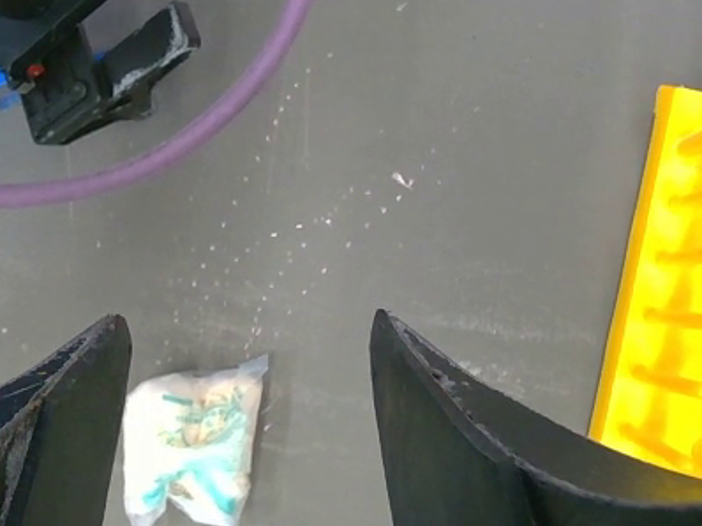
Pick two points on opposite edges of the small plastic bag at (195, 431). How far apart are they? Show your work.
Real size ≈ 7.9 cm
Edge pixels: (195, 375), (195, 521)
Apparent size = 521 - 375 = 146 px
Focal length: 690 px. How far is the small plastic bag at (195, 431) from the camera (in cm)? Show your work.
Distance from the camera = focal length · real size / apparent size = 690 · 7.9 / 146 = 37.3 cm
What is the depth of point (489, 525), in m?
0.074
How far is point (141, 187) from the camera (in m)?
0.424
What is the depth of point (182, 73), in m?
0.429
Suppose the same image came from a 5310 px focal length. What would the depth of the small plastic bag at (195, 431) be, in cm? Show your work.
Distance from the camera = focal length · real size / apparent size = 5310 · 7.9 / 146 = 287.3 cm
